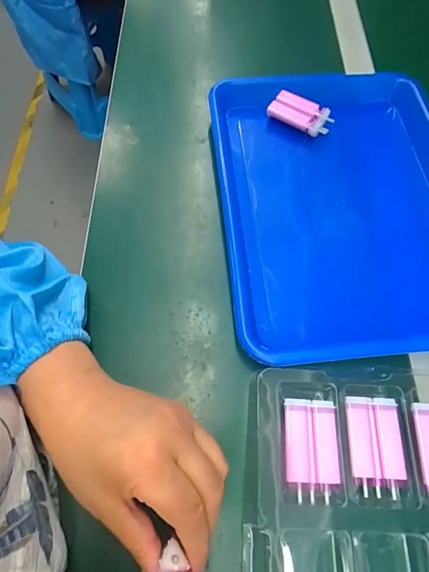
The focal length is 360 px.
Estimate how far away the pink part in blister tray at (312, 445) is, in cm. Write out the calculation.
Edge pixels: (311, 400), (313, 504)
True size ≈ 7.7 cm
Apparent size = √((313 - 311)² + (504 - 400)²) = 104 px
Depth = focal length · true size / apparent size = 360 · 7.7 / 104 = 26.7 cm
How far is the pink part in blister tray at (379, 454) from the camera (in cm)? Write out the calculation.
Edge pixels: (369, 397), (380, 499)
True size ≈ 7.9 cm
Apparent size = √((380 - 369)² + (499 - 397)²) = 103 px
Depth = focal length · true size / apparent size = 360 · 7.9 / 103 = 27.6 cm
